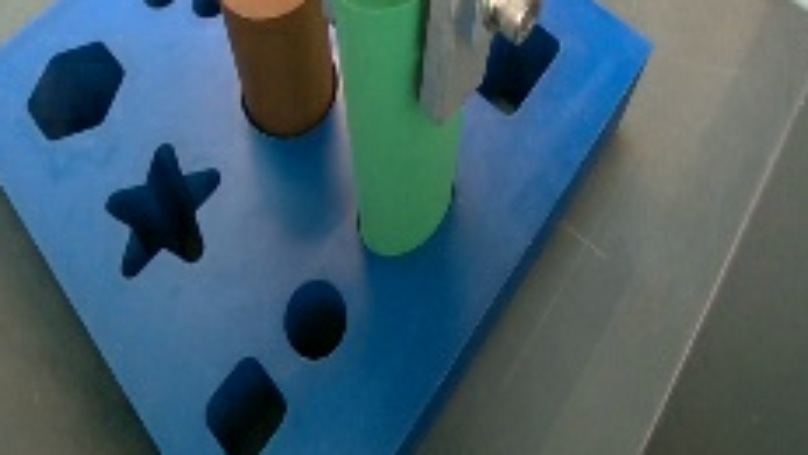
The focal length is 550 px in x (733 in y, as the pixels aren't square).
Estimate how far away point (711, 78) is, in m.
0.298
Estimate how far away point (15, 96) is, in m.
0.247
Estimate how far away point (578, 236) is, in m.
0.261
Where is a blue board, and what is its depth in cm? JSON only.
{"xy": [281, 369], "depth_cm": 19.1}
